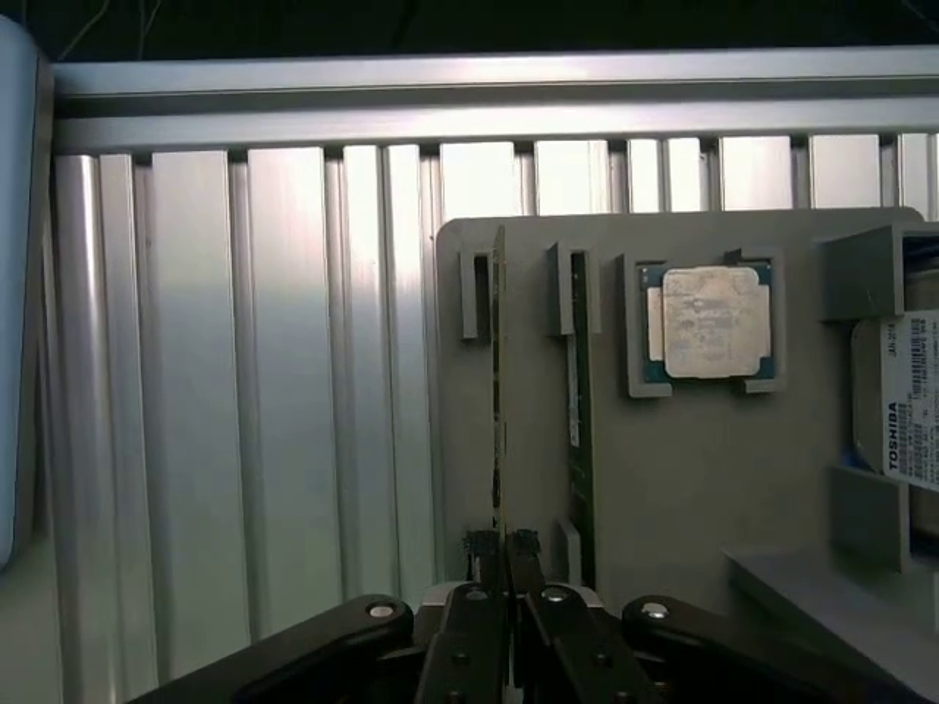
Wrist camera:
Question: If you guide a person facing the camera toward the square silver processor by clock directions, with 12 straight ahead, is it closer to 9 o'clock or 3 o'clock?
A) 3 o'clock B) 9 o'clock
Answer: B)

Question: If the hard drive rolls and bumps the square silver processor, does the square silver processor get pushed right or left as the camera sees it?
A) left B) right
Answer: A)

